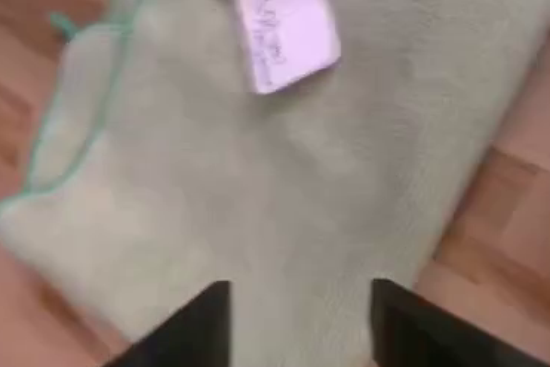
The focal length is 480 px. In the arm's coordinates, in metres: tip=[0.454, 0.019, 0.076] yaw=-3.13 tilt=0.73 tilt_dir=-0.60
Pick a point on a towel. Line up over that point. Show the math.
Towel: pixel (282, 173)
Where the gripper would land: (420, 275)
Error right in the image ≈ -0.057 m
Error up in the image ≈ 0.041 m
Image right, in the arm's axes = (cos(yaw), sin(yaw)) = (cos(-3.13), sin(-3.13)) = (-1.000, -0.012)
Image up, in the arm's axes = (-sin(yaw), cos(yaw)) = (0.012, -1.000)
Move = error right × image right + error up × image up = -0.057 × (-1.000, -0.012) + 0.041 × (0.012, -1.000) = (0.057, -0.040) m
Goal = tip + move = (0.454, 0.019) + (0.057, -0.040) = (0.511, -0.021) m
Distance to move = √(0.057² + (-0.040)²) = 0.070 m
Lined up already (within 0.02 m)? 0.070 ≥ 0.02, so no
